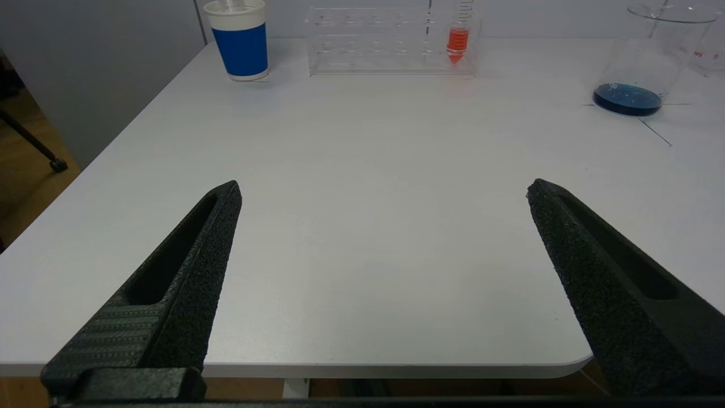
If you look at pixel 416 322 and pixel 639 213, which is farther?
pixel 639 213

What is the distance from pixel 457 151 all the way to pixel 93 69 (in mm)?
787

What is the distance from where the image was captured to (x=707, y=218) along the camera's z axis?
295 mm

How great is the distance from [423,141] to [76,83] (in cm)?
80.4

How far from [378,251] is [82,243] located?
9.01 inches

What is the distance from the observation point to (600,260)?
84 millimetres

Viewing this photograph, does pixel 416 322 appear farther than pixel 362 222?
No

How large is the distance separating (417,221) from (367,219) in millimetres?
40

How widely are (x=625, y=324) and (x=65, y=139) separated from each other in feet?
3.76

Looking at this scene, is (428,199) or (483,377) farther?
(428,199)

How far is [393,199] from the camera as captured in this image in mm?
317

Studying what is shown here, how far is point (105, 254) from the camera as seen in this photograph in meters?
0.27

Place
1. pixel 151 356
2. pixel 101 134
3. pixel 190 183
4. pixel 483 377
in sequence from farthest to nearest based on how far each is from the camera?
pixel 101 134 → pixel 190 183 → pixel 483 377 → pixel 151 356

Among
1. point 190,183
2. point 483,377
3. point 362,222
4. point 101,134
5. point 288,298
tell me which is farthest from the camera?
point 101,134

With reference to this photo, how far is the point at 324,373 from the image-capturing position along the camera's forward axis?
0.21 metres

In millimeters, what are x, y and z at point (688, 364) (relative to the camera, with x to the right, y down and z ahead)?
(55, 27, 61)

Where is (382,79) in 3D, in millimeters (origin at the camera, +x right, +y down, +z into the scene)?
(33, -172, 516)

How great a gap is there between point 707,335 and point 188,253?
0.11m

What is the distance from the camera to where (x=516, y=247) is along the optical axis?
0.27 meters

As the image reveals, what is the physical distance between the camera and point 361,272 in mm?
258

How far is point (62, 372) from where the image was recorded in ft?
0.20

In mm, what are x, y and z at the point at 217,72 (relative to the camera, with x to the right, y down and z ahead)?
(-209, -190, 539)

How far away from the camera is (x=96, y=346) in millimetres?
65
